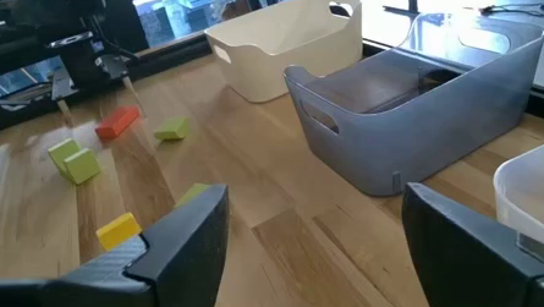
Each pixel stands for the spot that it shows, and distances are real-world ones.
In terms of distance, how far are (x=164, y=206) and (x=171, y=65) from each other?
0.414 metres

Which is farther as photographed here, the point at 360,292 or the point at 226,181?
the point at 226,181

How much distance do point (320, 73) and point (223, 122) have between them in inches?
5.83

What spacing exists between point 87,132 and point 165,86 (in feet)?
0.478

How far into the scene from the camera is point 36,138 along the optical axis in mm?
581

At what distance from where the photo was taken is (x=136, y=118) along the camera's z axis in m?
0.563

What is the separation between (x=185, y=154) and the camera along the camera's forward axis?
1.468ft

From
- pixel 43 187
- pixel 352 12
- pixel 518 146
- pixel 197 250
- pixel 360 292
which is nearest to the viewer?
pixel 197 250

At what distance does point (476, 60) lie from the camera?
0.394 m

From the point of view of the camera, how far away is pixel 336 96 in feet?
1.337

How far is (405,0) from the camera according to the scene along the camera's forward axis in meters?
3.389

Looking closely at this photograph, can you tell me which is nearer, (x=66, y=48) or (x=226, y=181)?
(x=226, y=181)

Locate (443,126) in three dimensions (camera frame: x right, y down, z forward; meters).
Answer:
(0.131, -0.021, 0.299)

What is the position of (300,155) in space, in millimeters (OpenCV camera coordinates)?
(28, 2, 395)

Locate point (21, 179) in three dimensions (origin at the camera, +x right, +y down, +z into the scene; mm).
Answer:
(-301, 31, 484)

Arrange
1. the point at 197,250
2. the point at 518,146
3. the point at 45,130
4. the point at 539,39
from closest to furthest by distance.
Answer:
1. the point at 197,250
2. the point at 539,39
3. the point at 518,146
4. the point at 45,130

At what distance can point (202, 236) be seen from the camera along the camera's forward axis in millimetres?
81

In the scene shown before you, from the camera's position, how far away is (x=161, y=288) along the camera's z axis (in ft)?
0.204

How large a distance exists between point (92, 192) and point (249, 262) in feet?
0.720

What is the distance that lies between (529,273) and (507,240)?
0.45 inches

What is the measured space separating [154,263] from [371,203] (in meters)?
0.271

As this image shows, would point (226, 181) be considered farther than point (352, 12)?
No

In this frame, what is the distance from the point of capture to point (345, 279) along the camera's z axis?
26.4 centimetres
